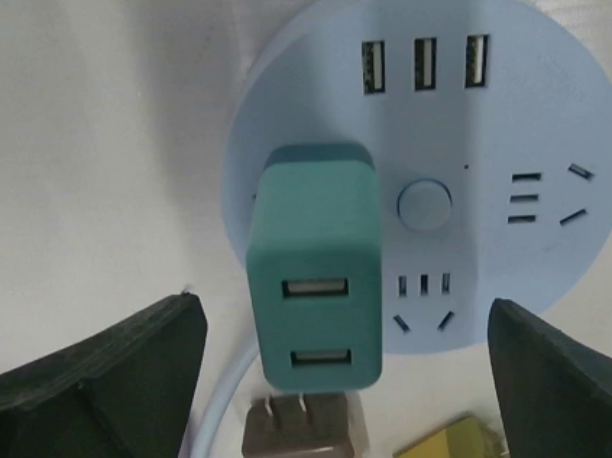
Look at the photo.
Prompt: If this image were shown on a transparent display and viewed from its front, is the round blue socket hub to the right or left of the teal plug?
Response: right

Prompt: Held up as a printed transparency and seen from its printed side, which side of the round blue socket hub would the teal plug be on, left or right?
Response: left

